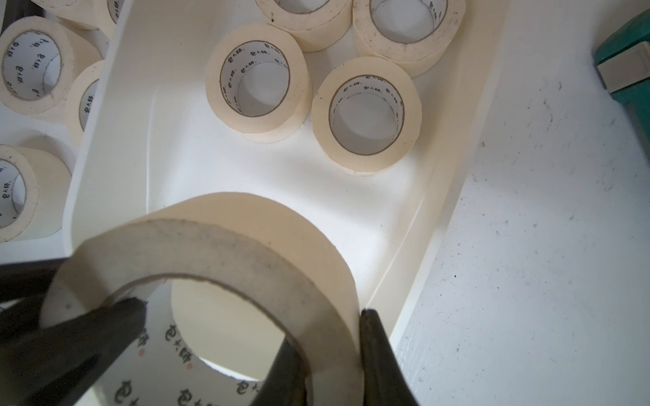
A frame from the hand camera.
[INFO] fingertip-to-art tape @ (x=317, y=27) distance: 27.5 centimetres.
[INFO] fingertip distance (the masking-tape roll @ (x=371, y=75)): 23.7 centimetres.
